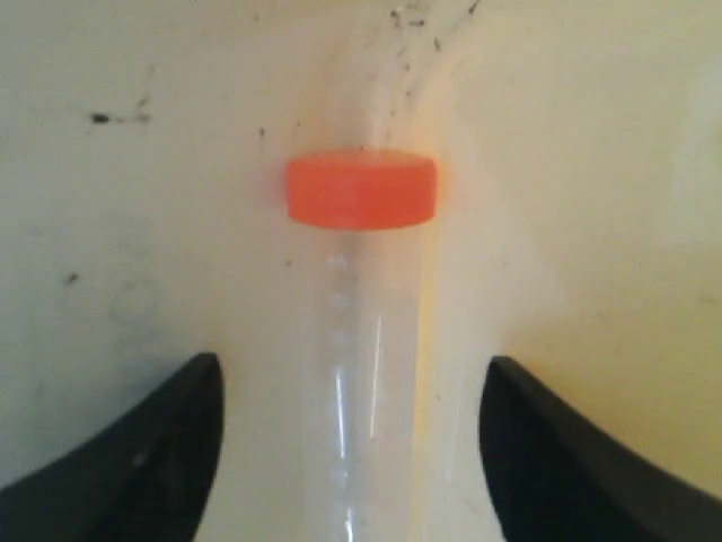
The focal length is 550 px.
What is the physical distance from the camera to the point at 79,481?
2.78 inches

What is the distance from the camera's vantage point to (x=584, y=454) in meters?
0.080

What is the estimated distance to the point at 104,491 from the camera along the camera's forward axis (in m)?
0.068

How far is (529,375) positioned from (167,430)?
0.065 metres

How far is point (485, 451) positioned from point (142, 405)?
6.8 centimetres

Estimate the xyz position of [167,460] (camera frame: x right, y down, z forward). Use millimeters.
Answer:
(-29, 32, 84)

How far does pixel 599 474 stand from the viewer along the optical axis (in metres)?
0.074

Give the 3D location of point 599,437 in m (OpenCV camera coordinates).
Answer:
(0.037, 0.029, 0.086)

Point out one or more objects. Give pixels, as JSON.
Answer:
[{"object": "orange cap", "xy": [361, 190]}]

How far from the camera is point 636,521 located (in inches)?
2.48

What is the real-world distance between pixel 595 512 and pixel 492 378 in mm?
42

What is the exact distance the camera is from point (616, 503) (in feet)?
0.220

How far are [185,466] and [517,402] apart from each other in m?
0.058

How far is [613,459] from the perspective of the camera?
7.9 centimetres

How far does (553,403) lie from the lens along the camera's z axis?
0.095 meters
